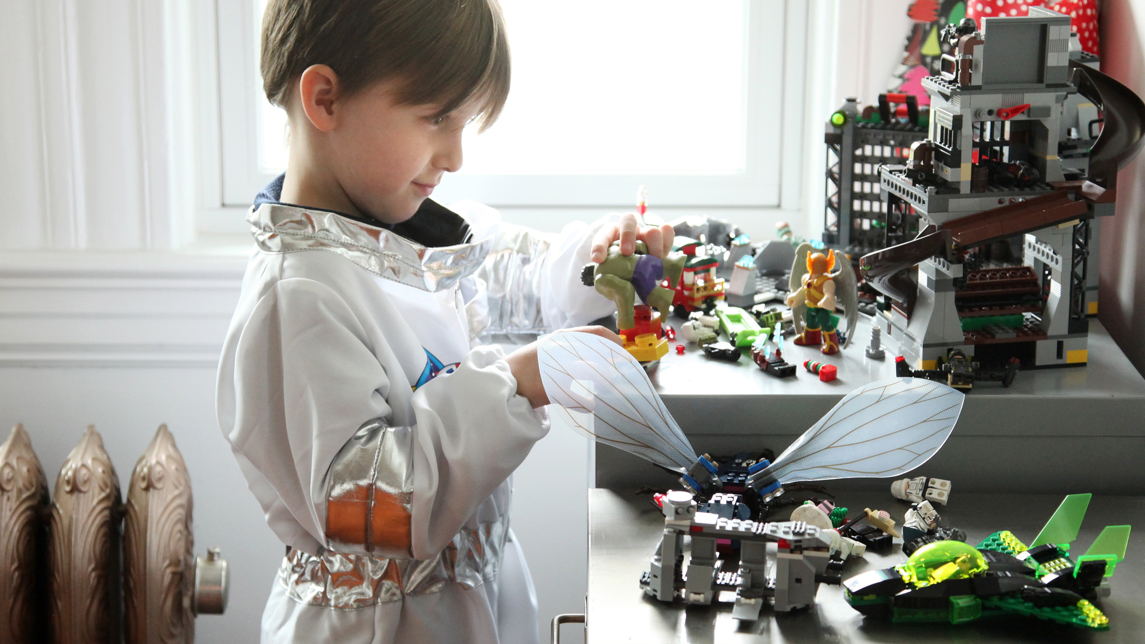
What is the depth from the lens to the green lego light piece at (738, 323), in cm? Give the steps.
Opposite edges: (717, 306), (755, 342)
Actual size across the view ≈ 4.7 cm
Size in the image = √((755 − 717)² + (342 − 306)²) = 52 px
Focal length ≈ 1200 px
Distance from the camera = focal length × actual size / size in the image = 1200 × 4.7 / 52 = 108.5 cm
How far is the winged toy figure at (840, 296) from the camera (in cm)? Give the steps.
Opposite edges: (830, 249), (831, 341)
Actual size across the view ≈ 8.1 cm
Size in the image = √((831 − 830)² + (341 − 249)²) = 92 px
Distance from the camera = focal length × actual size / size in the image = 1200 × 8.1 / 92 = 105.7 cm
